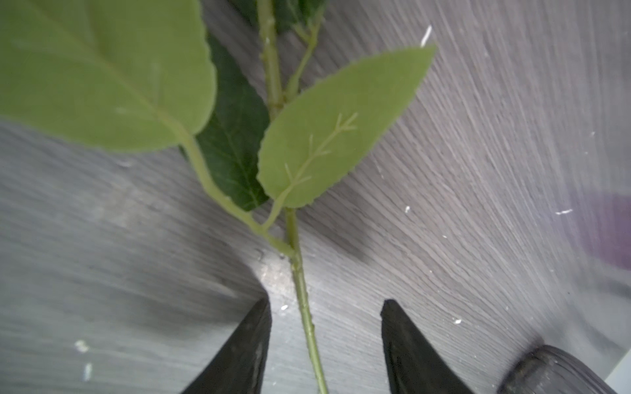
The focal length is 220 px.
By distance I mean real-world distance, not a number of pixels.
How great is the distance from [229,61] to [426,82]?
0.248 ft

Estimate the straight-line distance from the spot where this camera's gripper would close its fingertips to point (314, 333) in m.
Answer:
0.026

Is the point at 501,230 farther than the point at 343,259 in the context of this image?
Yes

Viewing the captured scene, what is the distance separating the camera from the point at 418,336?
68 millimetres

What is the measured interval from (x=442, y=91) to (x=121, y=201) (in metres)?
0.123

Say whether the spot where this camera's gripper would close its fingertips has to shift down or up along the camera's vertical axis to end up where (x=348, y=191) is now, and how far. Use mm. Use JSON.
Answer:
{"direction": "up", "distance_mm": 50}

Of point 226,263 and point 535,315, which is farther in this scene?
point 535,315

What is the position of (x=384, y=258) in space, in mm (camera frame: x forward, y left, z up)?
(114, -32, -34)

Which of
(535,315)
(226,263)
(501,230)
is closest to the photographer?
(226,263)

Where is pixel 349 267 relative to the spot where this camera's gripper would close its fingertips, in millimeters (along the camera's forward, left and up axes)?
(14, -14, 15)

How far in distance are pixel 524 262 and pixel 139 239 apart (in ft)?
0.803

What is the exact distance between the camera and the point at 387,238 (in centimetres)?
11.1

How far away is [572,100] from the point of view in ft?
0.437

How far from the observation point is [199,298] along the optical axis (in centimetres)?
8.4

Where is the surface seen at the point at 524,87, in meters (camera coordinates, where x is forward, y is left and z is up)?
(0.114, -0.104, 0.049)

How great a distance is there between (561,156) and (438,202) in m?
0.108

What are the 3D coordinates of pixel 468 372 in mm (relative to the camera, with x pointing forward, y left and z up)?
(201, -132, -157)

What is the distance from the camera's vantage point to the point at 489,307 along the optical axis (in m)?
0.177

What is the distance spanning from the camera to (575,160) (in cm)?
15.6

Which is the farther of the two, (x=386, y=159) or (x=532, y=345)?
(x=532, y=345)

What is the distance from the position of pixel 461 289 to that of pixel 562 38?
14.6cm

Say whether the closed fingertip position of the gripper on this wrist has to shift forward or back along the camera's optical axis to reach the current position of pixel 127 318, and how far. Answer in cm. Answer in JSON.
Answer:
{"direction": "back", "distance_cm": 1.7}

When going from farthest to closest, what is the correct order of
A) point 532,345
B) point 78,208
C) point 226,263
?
point 532,345 → point 226,263 → point 78,208

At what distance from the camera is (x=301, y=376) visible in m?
0.119

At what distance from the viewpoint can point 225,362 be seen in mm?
65

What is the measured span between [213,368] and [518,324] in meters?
0.272

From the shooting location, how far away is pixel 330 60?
2.96 inches
